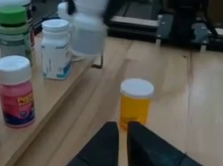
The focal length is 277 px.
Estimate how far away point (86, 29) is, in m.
0.26
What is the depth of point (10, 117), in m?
0.32
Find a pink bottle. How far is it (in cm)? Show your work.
Location: (15, 92)
Endpoints: (11, 55), (21, 126)
Size in pixels = √((21 − 11)² + (126 − 55)²) = 72 px
True size ≈ 8.4 cm
Distance from the camera = focal length × true size / size in pixels = 277 × 8.4 / 72 = 32.3 cm
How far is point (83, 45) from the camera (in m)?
0.27
